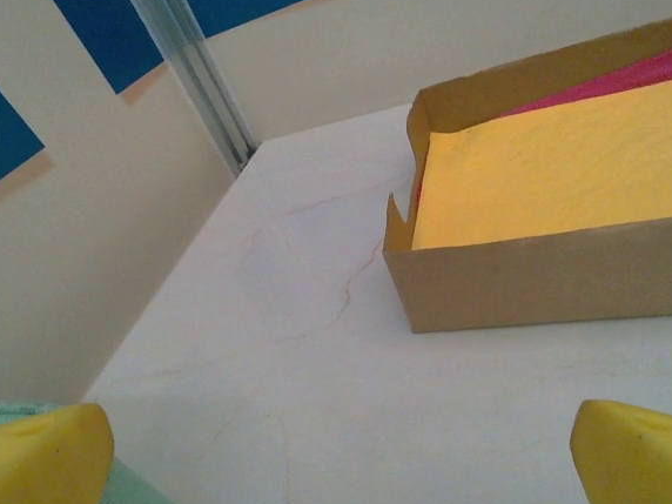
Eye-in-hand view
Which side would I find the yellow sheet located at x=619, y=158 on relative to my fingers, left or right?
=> right
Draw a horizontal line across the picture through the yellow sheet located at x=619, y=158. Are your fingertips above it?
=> no
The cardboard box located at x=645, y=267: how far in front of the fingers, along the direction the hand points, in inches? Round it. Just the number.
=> 4
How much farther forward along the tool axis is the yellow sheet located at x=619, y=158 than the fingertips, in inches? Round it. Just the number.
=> 8
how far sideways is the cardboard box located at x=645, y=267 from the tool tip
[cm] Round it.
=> 13 to the right
